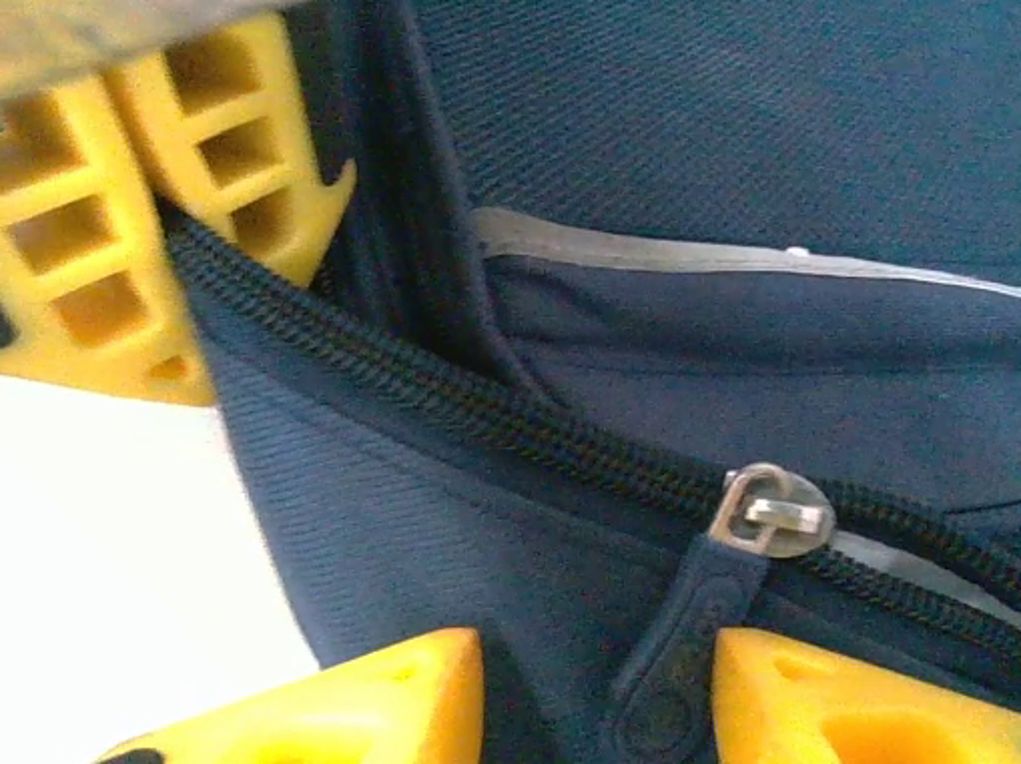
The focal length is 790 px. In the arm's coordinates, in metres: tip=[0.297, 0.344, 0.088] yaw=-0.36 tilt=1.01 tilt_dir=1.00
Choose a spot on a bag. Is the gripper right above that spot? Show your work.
Bag: at (849, 253)
Going straight down, the gripper lands at: (569, 687)
Error right in the picture ≈ 0.055 m
Error up in the picture ≈ 0.082 m
Picture right, in the arm's axes = (cos(yaw), sin(yaw)) = (cos(-0.36), sin(-0.36)) = (0.936, -0.352)
Picture up, in the arm's axes = (-sin(yaw), cos(yaw)) = (0.352, 0.936)
Move = error right * picture right + error up * picture up = 0.055 * (0.936, -0.352) + 0.082 * (0.352, 0.936) = (0.080, 0.057) m
Goal = tip + move = (0.297, 0.344) + (0.080, 0.057) = (0.377, 0.401) m
Length of the move = sqrt(0.080^2 + 0.057^2) = 0.098 m
Lined up (within 0.02 m)? 0.098 >= 0.02, so no
